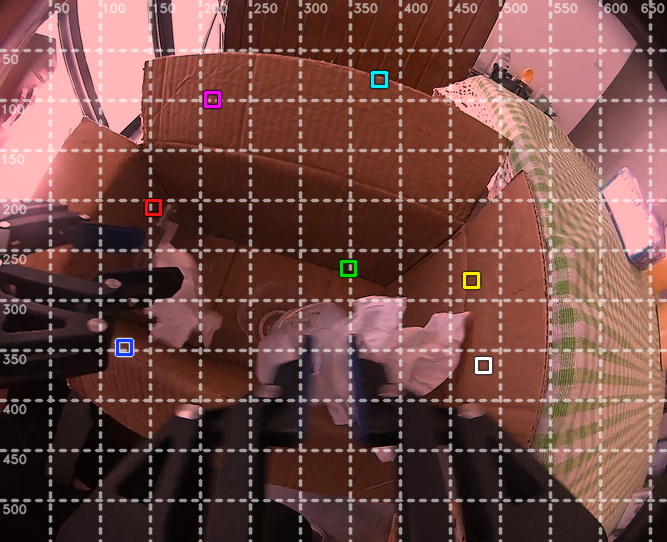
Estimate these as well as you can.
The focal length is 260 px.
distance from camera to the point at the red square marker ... 21.1 cm
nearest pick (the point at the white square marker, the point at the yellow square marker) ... the point at the white square marker
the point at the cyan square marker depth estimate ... 12.6 cm
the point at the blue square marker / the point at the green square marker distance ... 25.4 cm
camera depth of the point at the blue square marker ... 12.3 cm
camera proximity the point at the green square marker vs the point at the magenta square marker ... the point at the magenta square marker
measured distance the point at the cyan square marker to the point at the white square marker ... 18.2 cm
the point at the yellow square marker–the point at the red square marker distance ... 29.3 cm
